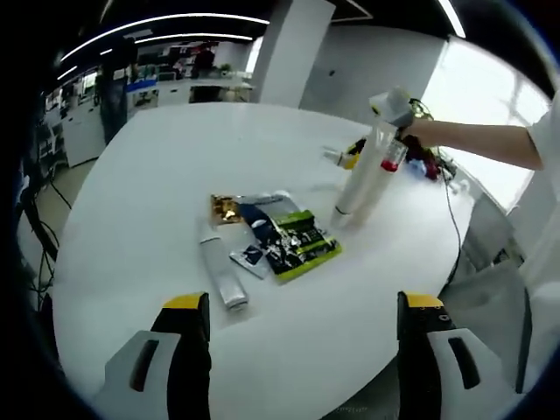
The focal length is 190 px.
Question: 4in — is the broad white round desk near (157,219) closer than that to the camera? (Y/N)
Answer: N

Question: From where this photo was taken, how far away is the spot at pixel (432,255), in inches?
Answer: 13.3in

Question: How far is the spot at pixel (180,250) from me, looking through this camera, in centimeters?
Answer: 19.9cm

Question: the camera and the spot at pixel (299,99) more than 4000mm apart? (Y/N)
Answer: N

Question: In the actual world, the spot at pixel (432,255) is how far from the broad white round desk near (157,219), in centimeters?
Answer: 53.9cm

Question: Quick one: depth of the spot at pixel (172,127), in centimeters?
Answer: 46.2cm

